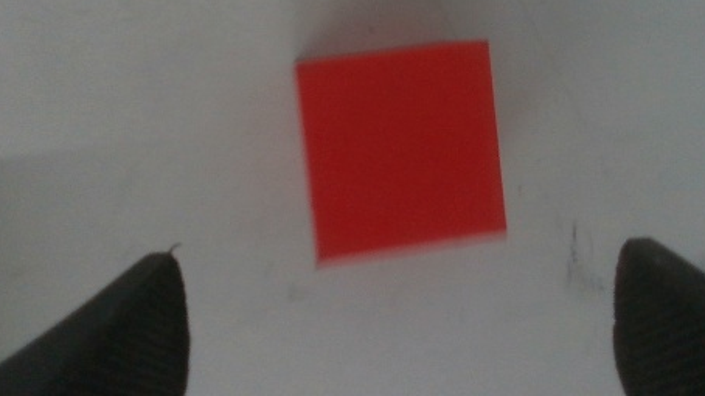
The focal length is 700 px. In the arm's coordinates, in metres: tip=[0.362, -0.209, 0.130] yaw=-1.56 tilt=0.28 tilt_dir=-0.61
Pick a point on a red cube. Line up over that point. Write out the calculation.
Red cube: at (401, 148)
Going straight down, the gripper lands at: (355, 208)
Gap right in the image ≈ 0.012 m
Gap up in the image ≈ 0.016 m
Image right, in the arm's axes = (cos(yaw), sin(yaw)) = (cos(-1.56), sin(-1.56)) = (0.011, -1.000)
Image up, in the arm's axes = (-sin(yaw), cos(yaw)) = (1.000, 0.011)
Move = gap right · image right + gap up · image up = 0.012 · (0.011, -1.000) + 0.016 · (1.000, 0.011) = (0.016, -0.012) m
New position = tip + move = (0.362, -0.209) + (0.016, -0.012) = (0.378, -0.221) m
Length of the move = √(0.016² + (-0.012)²) = 0.02000 m
Lined up before the move (within 0.02 m)? 0.02000 ≥ 0.02, so no
